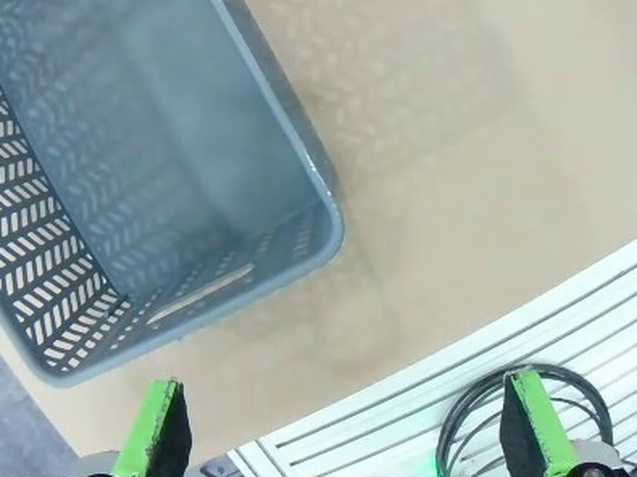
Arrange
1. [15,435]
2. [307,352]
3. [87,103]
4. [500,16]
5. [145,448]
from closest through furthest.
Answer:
[145,448]
[500,16]
[87,103]
[307,352]
[15,435]

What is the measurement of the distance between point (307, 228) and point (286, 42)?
13.4cm

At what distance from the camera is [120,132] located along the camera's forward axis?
412 mm

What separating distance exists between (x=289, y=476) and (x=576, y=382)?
0.347 metres

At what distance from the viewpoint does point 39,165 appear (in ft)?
1.393

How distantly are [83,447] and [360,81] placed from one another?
0.418 meters

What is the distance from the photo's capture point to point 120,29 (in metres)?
0.390

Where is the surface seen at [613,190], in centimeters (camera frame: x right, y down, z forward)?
(21.8, -3.3, 39.2)

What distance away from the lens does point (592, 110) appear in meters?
0.377

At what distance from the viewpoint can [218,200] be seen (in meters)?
0.419

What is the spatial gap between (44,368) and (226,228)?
16.5cm

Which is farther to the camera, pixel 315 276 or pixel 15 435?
pixel 15 435

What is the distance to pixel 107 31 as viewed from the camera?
391 mm

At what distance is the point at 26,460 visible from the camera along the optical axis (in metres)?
1.640

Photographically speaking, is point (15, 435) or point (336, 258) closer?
point (336, 258)

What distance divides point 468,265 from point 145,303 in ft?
0.780

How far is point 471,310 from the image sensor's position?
42.8 cm

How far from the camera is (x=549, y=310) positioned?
0.569m

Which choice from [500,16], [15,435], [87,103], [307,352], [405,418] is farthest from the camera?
[15,435]

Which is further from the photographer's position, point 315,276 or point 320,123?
point 315,276

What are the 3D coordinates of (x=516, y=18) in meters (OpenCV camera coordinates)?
(0.137, -0.150, 0.365)

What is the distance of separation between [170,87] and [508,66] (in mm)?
240

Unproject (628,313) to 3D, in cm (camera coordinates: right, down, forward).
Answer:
(33.2, 8.5, 56.3)
